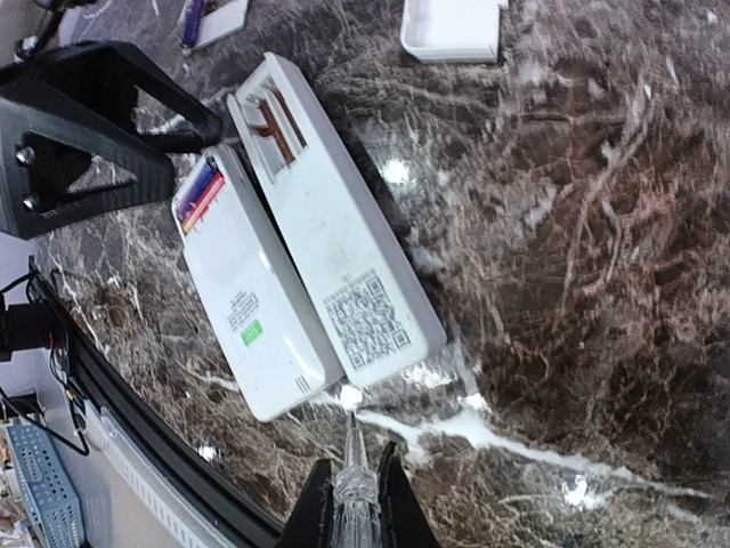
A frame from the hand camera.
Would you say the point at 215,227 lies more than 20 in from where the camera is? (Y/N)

N

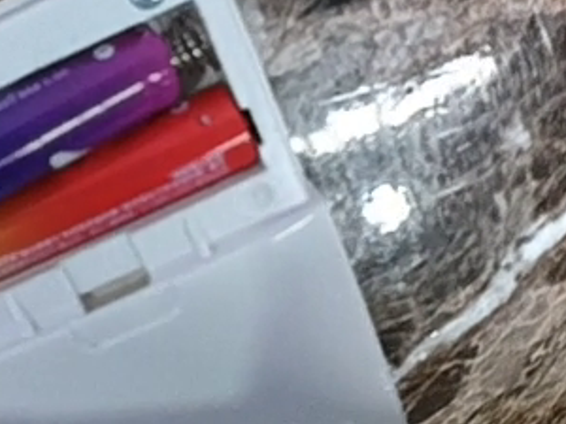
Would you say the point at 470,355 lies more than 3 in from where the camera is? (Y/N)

Y

